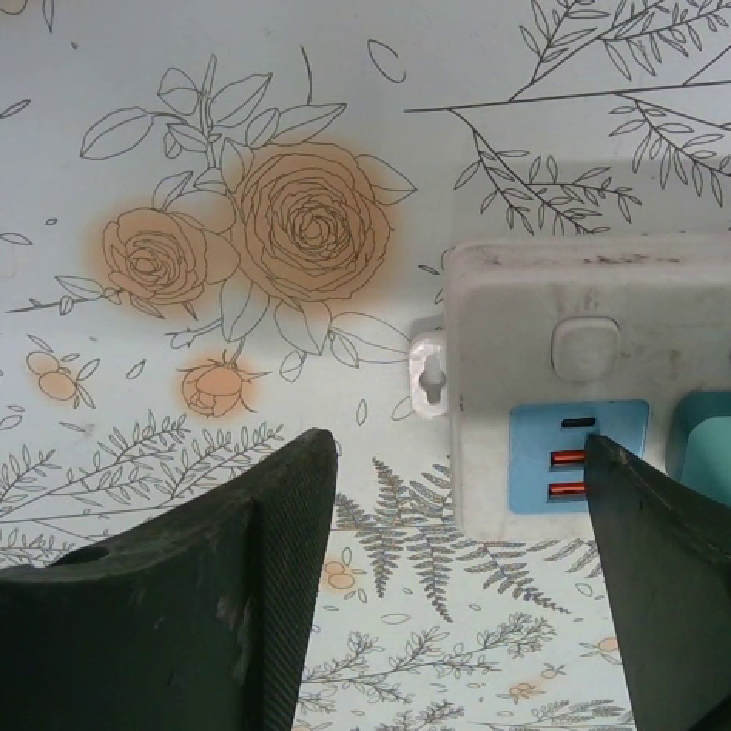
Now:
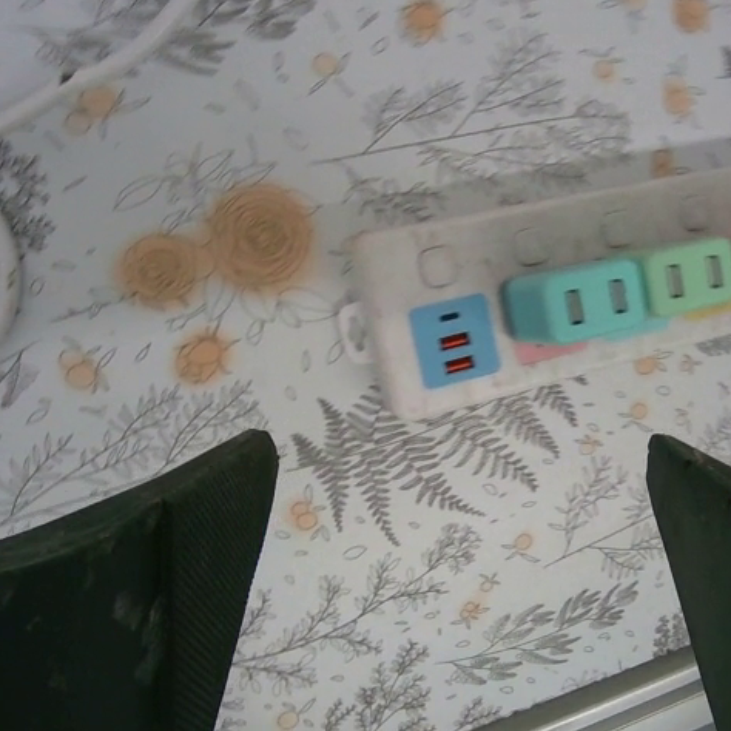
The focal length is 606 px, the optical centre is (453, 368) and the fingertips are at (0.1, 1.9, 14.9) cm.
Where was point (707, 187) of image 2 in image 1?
out of view
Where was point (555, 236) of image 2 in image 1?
out of view
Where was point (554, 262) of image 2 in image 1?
out of view
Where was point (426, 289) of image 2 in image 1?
[552, 380]
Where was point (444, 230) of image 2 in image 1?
[615, 292]
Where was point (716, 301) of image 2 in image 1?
out of view
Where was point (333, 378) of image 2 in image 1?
[397, 438]
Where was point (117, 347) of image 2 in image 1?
[101, 358]
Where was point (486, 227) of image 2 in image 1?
[694, 298]
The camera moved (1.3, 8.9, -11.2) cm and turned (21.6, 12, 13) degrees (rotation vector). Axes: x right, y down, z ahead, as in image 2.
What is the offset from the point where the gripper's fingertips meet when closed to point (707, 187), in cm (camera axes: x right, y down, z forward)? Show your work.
In image 1: out of view, so can't triangulate
Depth ~ 27.7 cm
Right of the camera = (x - centre x) * depth / focal length = (707 - 453) * 27.7 / 606 = 11.6 cm
Down from the camera = (y - centre y) * depth / focal length = (187 - 368) * 27.7 / 606 = -8.3 cm
From the fingertips = (right, down, depth) - fingertips = (11.6, -8.3, 27.7) - (0.1, 1.9, 14.9) = (11.5, -10.2, 12.8) cm
Between the fingers? no
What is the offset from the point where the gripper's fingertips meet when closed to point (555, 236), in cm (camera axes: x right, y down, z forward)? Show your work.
In image 1: out of view, so can't triangulate
Depth ~ 25.8 cm
Right of the camera = (x - centre x) * depth / focal length = (555 - 453) * 25.8 / 606 = 4.3 cm
Down from the camera = (y - centre y) * depth / focal length = (236 - 368) * 25.8 / 606 = -5.6 cm
From the fingertips = (right, down, depth) - fingertips = (4.3, -5.6, 25.8) - (0.1, 1.9, 14.9) = (4.2, -7.5, 10.9) cm
Between the fingers? no
